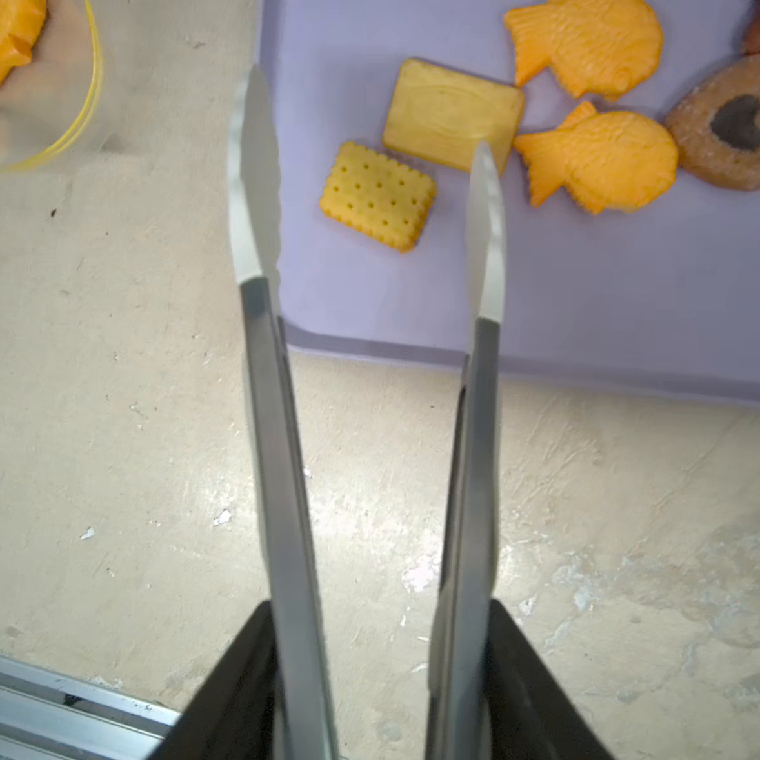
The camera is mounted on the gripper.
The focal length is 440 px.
The fish cookie seen at column 595, row 41 is the target. How far do I shift sideways and vertically to align, in m? Just the number. Positive means right and down. Answer: [+0.086, -0.125]
remaining gripper advance to the fish cookie seen at column 595, row 41, in m? Just the number. Answer: 0.156
